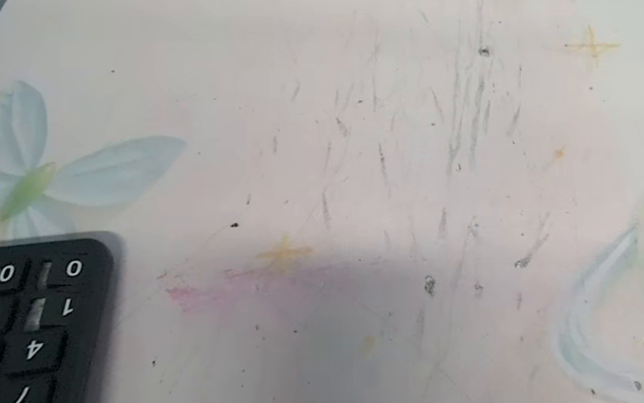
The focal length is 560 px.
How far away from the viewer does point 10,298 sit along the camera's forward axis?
250 mm

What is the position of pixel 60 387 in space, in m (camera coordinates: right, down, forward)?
(-0.089, 0.062, 0.224)

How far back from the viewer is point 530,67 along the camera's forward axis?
0.29 metres

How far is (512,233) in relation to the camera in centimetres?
24.3

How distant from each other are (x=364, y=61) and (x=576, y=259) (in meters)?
0.15

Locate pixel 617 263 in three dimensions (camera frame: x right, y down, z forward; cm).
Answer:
(13.2, 2.6, 22.7)

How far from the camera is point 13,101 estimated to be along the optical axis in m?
0.33

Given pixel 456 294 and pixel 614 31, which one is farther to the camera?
pixel 614 31

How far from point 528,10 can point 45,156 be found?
266 mm

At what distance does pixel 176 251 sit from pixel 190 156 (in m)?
0.05

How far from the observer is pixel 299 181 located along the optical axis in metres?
0.28

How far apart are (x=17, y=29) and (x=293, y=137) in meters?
0.18

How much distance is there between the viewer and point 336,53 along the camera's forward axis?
0.32m

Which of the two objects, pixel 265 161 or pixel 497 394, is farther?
pixel 265 161

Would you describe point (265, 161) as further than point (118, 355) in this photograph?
Yes

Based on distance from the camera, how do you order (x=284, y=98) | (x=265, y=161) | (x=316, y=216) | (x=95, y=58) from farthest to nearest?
(x=95, y=58), (x=284, y=98), (x=265, y=161), (x=316, y=216)

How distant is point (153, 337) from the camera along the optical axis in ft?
0.81

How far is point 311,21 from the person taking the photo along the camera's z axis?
33.4 cm

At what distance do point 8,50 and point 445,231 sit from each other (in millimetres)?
263

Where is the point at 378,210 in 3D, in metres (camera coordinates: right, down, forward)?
(0.028, 0.005, 0.261)

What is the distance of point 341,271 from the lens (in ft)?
0.82

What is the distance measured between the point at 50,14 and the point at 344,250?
23.2cm

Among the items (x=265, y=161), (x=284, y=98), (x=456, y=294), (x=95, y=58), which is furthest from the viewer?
(x=95, y=58)
